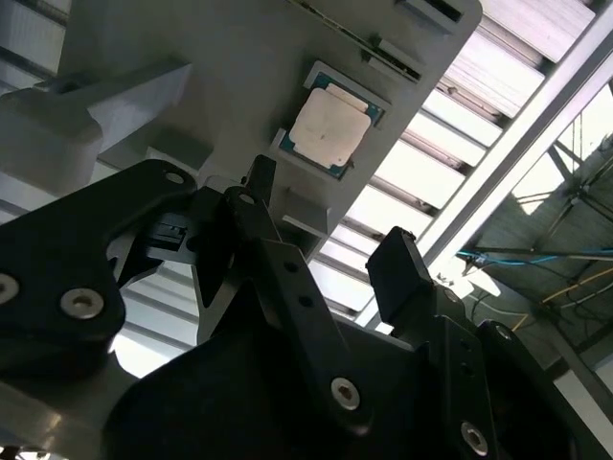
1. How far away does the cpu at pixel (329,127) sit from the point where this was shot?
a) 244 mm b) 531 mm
a)
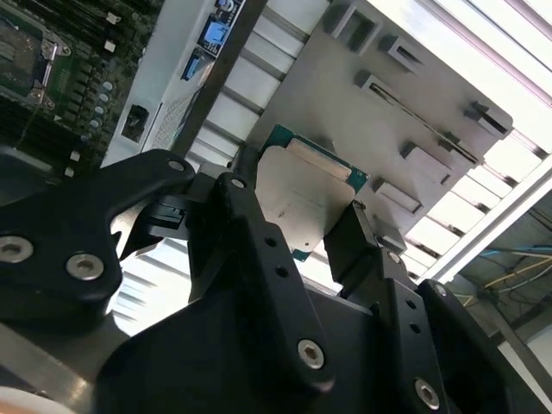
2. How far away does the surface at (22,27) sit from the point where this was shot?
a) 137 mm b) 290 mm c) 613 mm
b)
